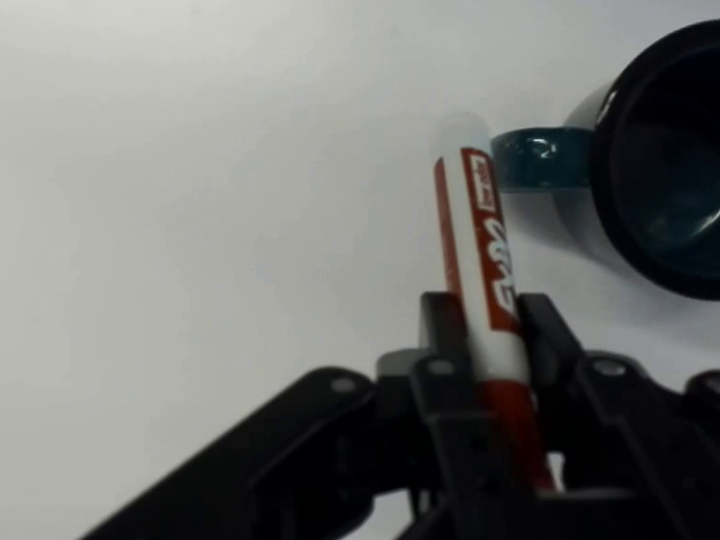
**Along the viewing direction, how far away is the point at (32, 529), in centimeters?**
37.9 centimeters.

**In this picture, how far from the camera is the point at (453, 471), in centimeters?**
9.2 centimeters.

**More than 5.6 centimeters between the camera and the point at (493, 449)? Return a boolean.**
True

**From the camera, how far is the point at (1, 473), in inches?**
14.8 inches.

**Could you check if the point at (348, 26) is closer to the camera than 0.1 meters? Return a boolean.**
False

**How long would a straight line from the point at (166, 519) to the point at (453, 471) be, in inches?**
1.5 inches.

